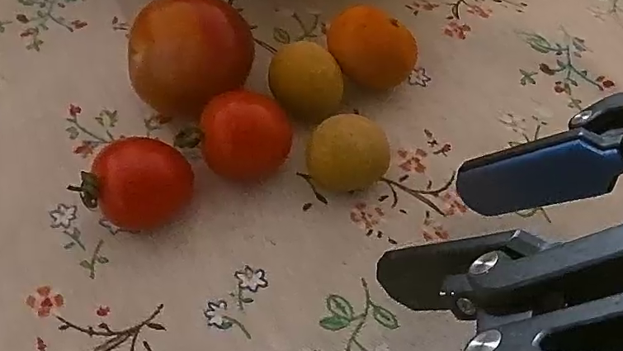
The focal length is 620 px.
Query: Which way should the large tomato at pixel (139, 183) be pushed to move it toward the middle of the photo, left or right?
A) right
B) left
Result: A
Query: Which border of the frame, right or left, lies nearest the large tomato at pixel (139, 183)?
A) left
B) right
Result: A
